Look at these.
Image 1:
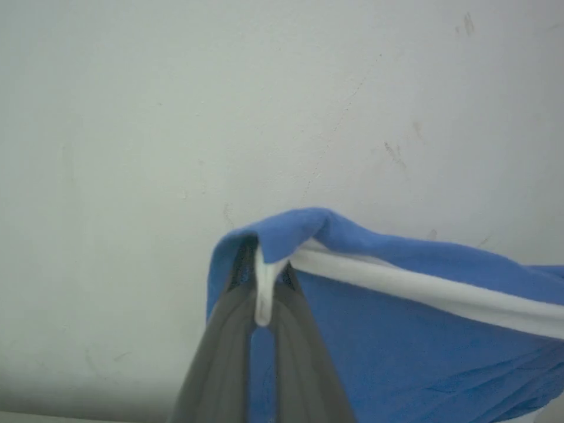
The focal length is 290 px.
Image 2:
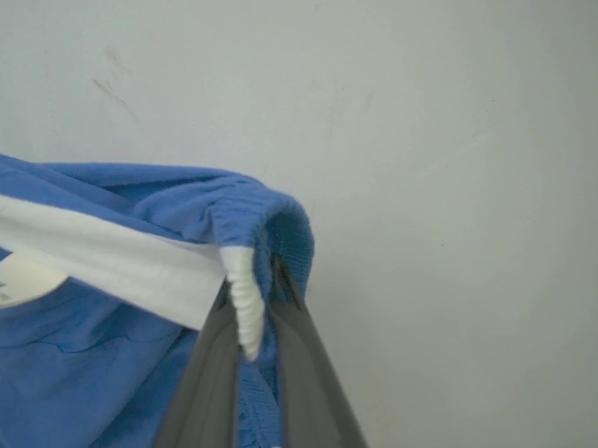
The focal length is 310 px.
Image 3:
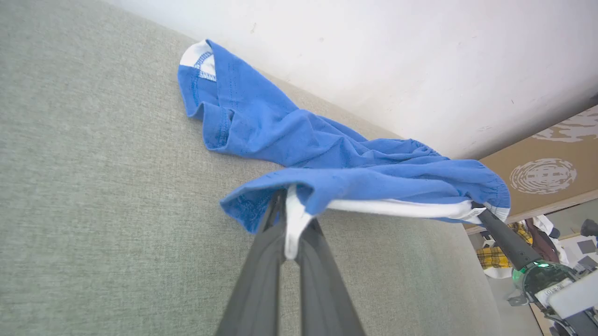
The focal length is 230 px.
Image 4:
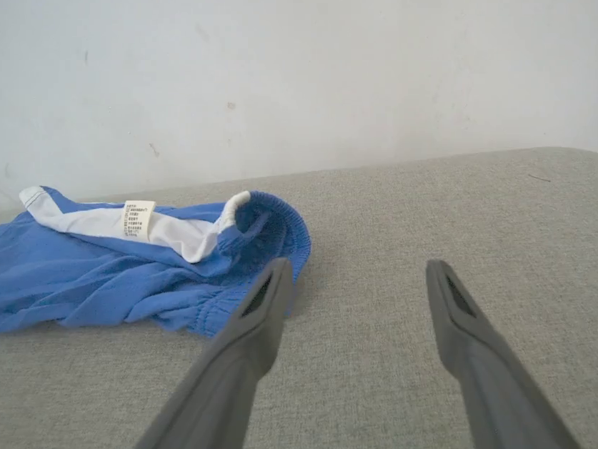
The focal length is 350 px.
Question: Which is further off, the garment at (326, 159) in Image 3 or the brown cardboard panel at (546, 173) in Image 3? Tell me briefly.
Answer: The brown cardboard panel, by depth.

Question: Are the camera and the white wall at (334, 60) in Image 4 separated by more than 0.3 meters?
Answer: yes

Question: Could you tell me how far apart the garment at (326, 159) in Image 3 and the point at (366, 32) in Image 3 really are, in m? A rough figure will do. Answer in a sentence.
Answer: It comes to 0.33 meters.

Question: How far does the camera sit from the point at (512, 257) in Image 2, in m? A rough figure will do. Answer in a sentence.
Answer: Its depth is about 0.22 meters.

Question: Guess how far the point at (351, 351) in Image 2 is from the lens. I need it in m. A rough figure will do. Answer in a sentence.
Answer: The camera is 0.28 meters from the point at (351, 351) in Image 2.

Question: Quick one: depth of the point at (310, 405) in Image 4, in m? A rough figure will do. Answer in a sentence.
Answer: That's 0.17 meters.

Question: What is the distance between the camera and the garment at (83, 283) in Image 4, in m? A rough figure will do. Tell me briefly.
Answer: Maybe 0.22 meters.

